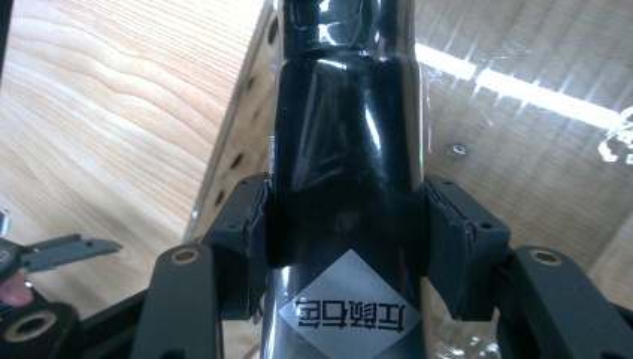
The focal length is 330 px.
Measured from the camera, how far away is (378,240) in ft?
0.258

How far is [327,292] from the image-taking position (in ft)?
0.253

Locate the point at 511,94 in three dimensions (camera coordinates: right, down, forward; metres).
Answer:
(0.088, -0.038, 0.145)

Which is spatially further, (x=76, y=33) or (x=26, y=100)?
(x=26, y=100)

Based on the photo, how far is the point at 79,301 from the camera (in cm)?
27.6

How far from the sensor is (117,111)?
0.232 m

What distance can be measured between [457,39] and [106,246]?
20.7 cm

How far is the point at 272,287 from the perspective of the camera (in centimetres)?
8.4

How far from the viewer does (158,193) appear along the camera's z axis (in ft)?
0.747

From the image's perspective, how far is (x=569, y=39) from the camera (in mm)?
135

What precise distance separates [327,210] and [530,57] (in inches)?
4.93

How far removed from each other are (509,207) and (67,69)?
1.014 ft

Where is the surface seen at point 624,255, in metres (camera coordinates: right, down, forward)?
(0.132, 0.032, 0.138)

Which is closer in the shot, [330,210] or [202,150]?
[330,210]

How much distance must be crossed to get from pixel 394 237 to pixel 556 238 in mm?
113

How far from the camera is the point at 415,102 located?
0.085 m

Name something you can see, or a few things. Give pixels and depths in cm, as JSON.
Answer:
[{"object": "glossy black bottle", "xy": [347, 135], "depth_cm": 7.9}]

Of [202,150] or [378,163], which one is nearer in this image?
[378,163]
